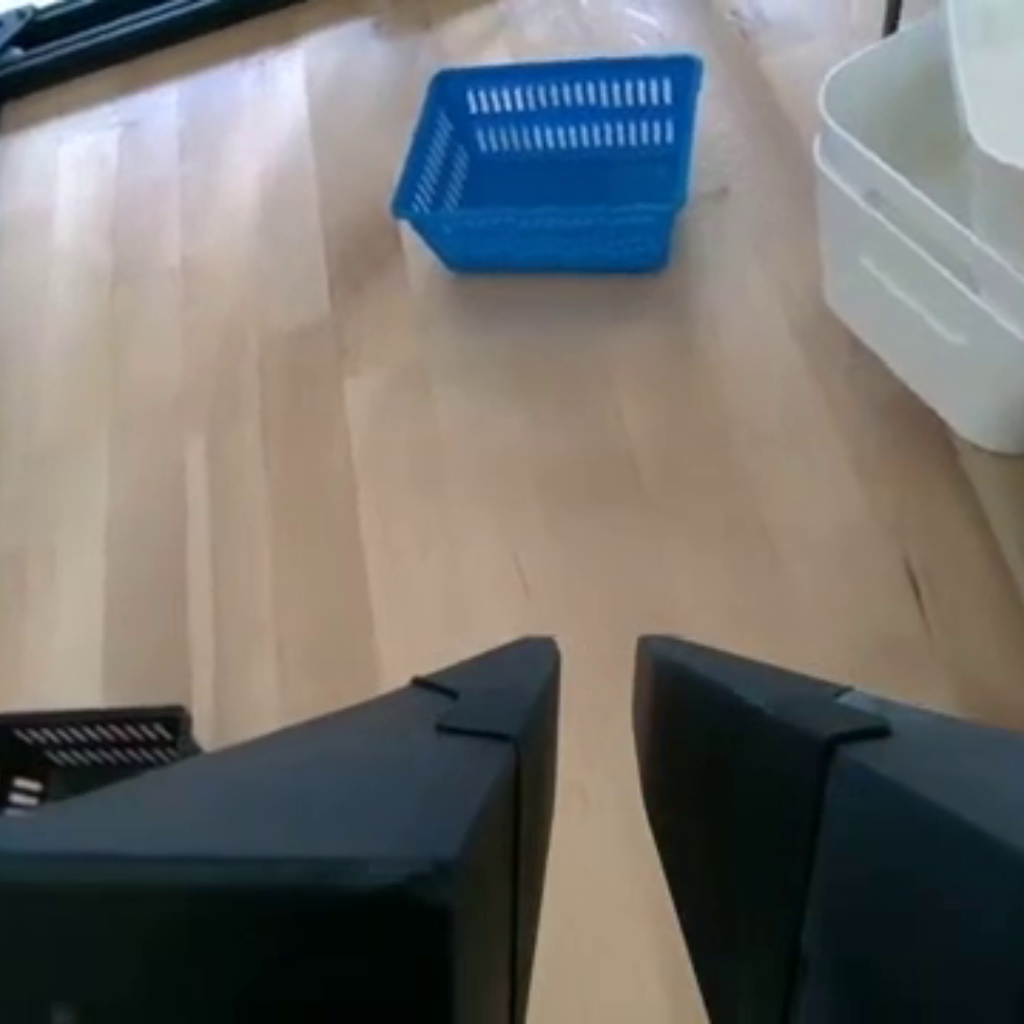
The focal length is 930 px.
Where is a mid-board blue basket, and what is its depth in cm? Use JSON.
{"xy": [553, 166], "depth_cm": 55.6}
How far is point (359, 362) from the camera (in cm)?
52.2
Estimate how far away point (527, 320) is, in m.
0.513
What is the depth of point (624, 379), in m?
0.480
